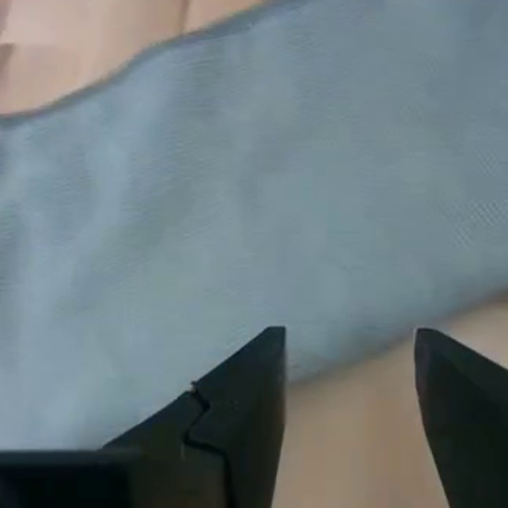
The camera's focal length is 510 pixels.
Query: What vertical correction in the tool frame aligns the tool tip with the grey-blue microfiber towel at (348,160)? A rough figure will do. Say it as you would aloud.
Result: three centimetres up
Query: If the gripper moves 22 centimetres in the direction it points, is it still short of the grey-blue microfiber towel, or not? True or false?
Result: false
